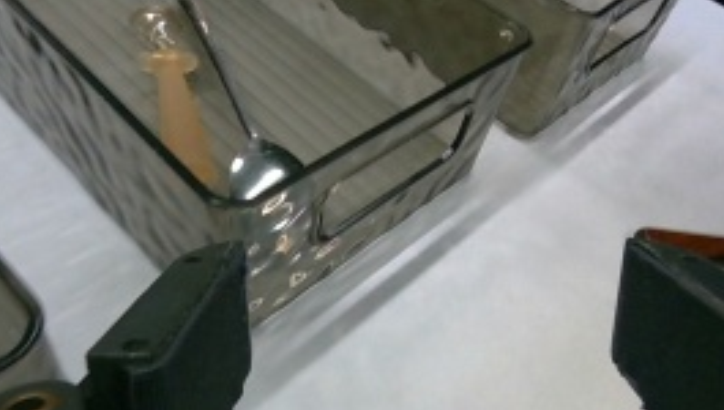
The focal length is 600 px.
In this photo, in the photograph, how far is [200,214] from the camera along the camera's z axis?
0.555ft

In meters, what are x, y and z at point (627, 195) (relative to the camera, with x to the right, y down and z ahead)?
(0.138, -0.005, 0.302)

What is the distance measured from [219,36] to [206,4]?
0.031 m

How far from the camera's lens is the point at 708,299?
7.5 centimetres

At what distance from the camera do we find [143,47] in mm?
314

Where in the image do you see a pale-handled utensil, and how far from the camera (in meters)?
(178, 116), 0.265 meters

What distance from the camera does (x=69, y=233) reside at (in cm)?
23.6

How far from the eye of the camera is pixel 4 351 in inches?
7.82

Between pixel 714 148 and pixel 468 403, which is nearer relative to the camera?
pixel 468 403

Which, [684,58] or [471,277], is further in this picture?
[684,58]

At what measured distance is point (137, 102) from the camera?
0.939 feet

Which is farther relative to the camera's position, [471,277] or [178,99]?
[178,99]

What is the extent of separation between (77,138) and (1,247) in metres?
0.051

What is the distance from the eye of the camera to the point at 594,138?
328mm

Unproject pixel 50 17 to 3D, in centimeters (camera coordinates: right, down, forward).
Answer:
(-16.0, -9.6, 31.6)

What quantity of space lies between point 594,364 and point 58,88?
0.225 metres

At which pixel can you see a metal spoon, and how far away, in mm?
[260,162], 254 mm

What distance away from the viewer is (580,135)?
32.8cm

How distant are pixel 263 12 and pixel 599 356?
0.259 metres
